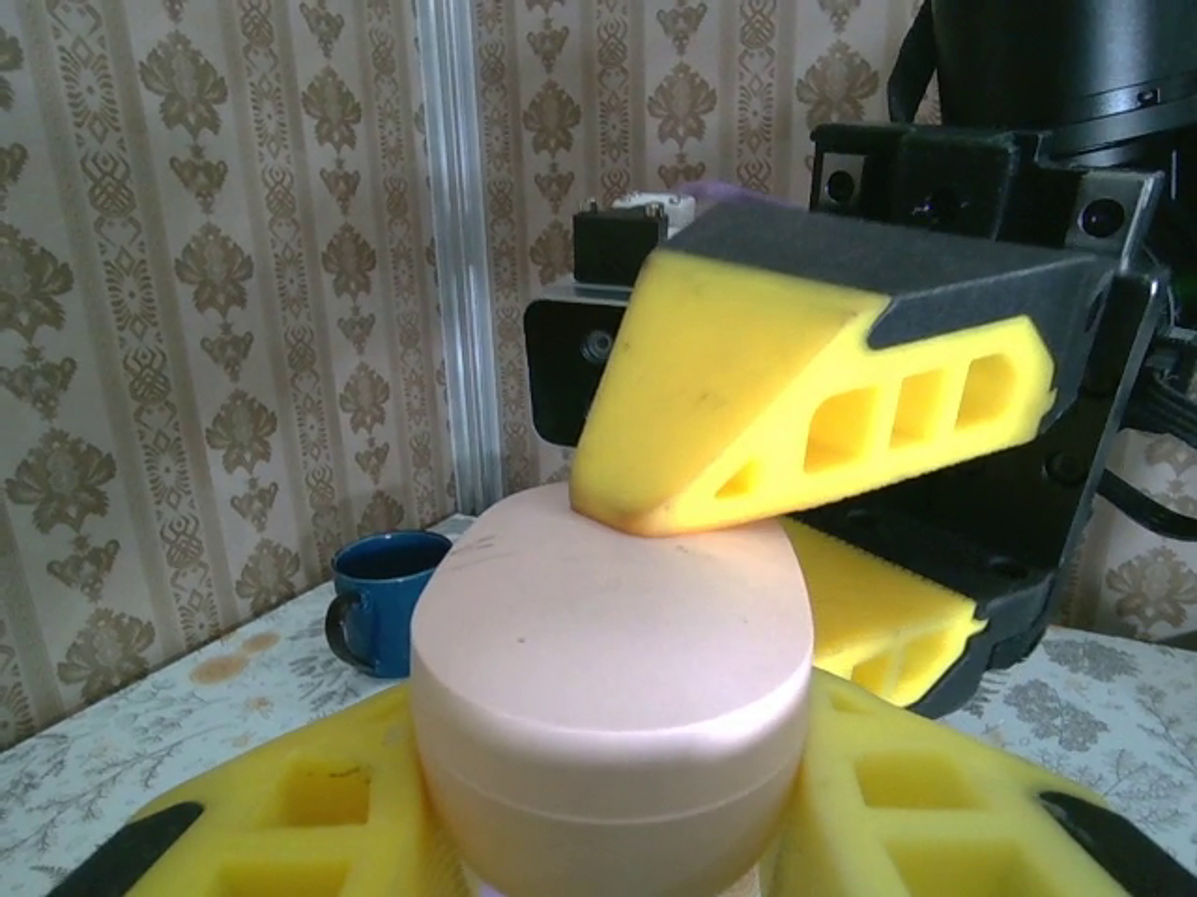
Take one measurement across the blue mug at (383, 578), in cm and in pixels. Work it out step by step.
Actual span: about 11.3 cm
Opposite edges: (355, 666), (399, 531)
Span in pixels = sqrt((399 - 355)^2 + (666 - 531)^2) = 142 px
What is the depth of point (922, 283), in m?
0.079
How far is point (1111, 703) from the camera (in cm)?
48.7
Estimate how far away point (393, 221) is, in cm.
74.5
